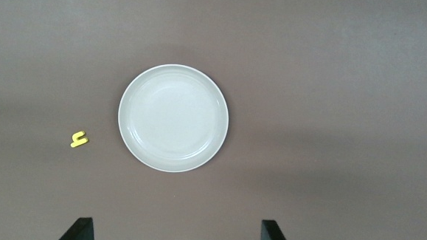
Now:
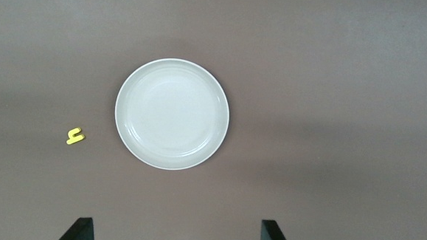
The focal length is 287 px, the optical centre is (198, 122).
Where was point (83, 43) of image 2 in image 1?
[88, 50]
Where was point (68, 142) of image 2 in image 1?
[72, 145]
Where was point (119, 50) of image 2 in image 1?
[122, 56]
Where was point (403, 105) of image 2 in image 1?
[397, 110]
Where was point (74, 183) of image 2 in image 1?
[77, 185]
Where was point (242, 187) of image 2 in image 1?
[242, 190]
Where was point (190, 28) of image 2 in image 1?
[191, 35]
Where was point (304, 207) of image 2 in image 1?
[302, 210]
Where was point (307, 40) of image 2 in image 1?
[304, 47]
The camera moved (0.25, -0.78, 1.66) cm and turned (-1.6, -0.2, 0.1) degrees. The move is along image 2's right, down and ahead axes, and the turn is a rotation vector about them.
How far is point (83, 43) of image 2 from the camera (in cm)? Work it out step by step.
Match in image 1: (88, 50)
Lens distortion: small
With the camera's turn undone = (88, 50) rotated by (1.6, 0.2, -0.1) degrees = (88, 42)
Parallax in x = 88 - 83 = 5 px, too small to triangulate
Estimated depth ≈ 49.6 cm
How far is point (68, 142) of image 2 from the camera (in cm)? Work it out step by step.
Match in image 1: (72, 145)
Lens distortion: small
With the camera's turn undone = (72, 145) rotated by (1.6, 0.2, -0.1) degrees = (73, 137)
Parallax in x = 73 - 68 = 5 px, too small to triangulate
Estimated depth ≈ 53.3 cm
